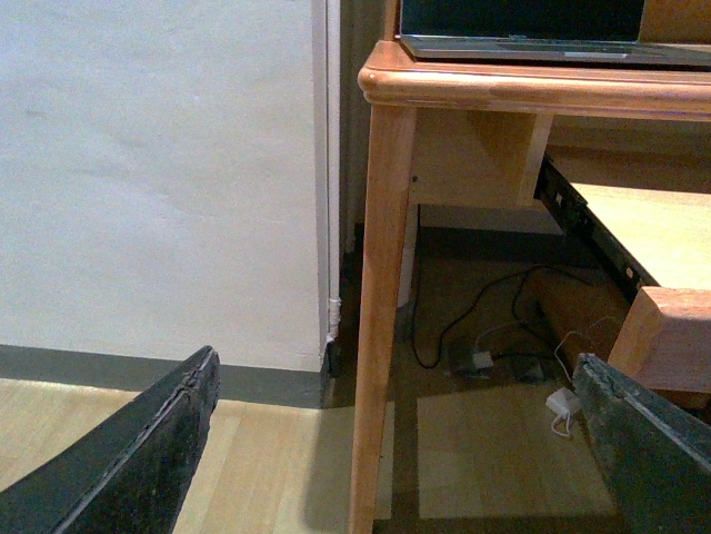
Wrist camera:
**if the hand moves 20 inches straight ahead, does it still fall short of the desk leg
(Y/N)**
N.

